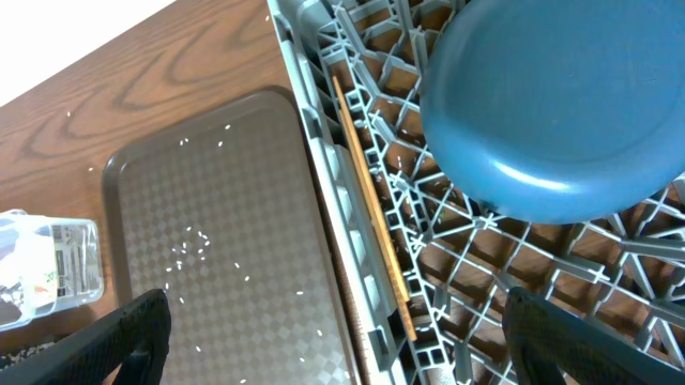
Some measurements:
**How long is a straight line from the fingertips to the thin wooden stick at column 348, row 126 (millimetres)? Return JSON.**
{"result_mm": 281}

